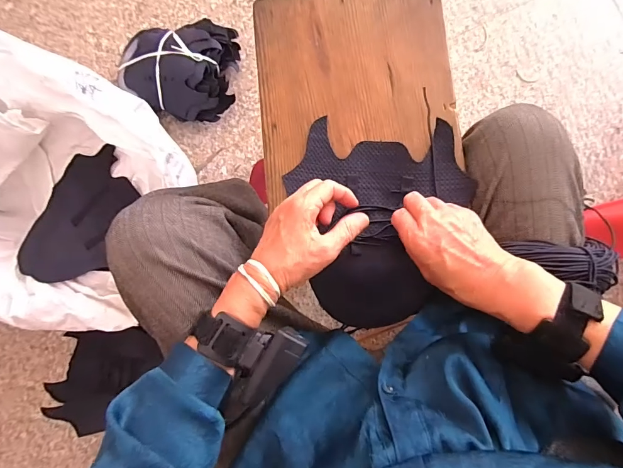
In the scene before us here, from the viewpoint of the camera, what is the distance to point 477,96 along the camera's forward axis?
798 millimetres

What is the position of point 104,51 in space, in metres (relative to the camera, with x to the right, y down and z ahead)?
(-0.502, -0.447, 0.900)

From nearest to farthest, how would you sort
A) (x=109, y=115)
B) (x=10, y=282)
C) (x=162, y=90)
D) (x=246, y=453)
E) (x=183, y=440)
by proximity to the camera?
(x=183, y=440) < (x=246, y=453) < (x=109, y=115) < (x=10, y=282) < (x=162, y=90)

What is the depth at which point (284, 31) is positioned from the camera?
42.9 centimetres

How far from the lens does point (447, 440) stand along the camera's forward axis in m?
0.268

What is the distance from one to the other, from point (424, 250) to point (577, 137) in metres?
0.715

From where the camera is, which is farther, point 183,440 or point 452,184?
point 452,184

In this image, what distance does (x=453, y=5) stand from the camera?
81.6 centimetres

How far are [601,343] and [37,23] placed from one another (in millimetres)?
1252

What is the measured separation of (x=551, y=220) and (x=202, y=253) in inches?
14.33

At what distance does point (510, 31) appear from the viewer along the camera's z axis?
31.41 inches

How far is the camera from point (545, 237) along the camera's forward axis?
0.349 m

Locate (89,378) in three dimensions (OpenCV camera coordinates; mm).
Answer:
(-423, 277, 739)

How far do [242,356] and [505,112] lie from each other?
0.365m

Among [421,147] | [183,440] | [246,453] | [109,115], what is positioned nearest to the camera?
[183,440]

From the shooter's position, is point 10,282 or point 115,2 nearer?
point 10,282

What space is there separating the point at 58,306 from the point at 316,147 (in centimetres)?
49.8

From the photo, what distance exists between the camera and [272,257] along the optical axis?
0.329 metres

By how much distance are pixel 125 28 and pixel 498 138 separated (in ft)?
3.059

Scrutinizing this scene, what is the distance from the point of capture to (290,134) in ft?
1.389

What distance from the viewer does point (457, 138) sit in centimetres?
39.2

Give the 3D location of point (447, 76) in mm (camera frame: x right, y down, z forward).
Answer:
(161, -186, 403)

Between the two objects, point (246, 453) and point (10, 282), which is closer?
point (246, 453)
